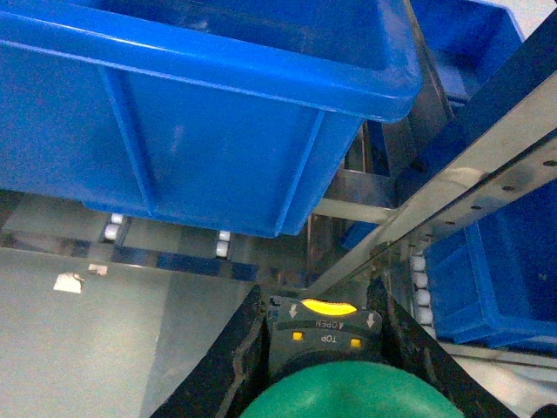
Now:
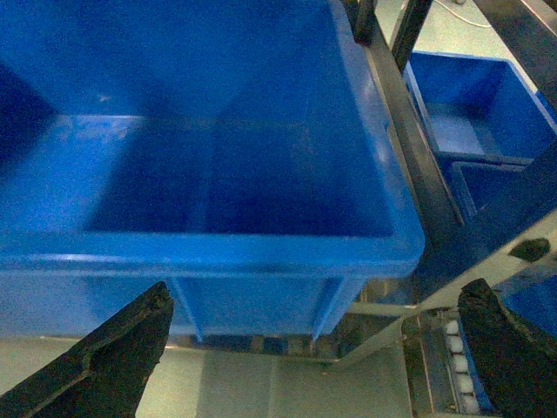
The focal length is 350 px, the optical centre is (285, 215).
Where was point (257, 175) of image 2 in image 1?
hidden
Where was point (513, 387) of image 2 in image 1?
on the gripper
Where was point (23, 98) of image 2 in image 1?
out of view
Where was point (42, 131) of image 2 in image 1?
out of view
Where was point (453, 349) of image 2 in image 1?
[418, 284]
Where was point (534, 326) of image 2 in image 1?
on the gripper
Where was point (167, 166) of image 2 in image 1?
hidden
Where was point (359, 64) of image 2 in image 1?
out of view
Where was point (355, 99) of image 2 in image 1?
out of view
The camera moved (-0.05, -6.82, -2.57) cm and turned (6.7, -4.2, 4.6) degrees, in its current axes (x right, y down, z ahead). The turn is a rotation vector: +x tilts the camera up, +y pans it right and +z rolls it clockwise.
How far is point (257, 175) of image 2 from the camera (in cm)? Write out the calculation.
Match in image 1: hidden, so can't triangulate
Depth by eye ~ 43.7 cm
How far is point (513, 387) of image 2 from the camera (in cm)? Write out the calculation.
Match in image 1: it moves with the camera, so can't triangulate
Depth by eye ~ 7.9 cm
